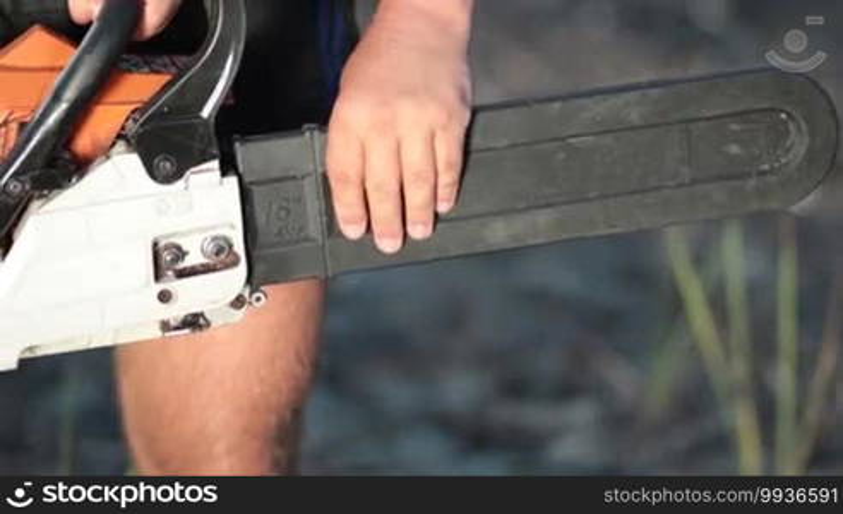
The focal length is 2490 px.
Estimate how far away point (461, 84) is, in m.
1.71
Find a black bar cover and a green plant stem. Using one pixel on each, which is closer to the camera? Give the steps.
Black bar cover: at (566, 173), depth ≈ 173.4 cm
Green plant stem: at (789, 348), depth ≈ 273.0 cm
Compare the depths: 173.4 < 273.0
Closer to the camera: black bar cover
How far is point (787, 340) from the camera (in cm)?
273.8
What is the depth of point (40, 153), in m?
1.60
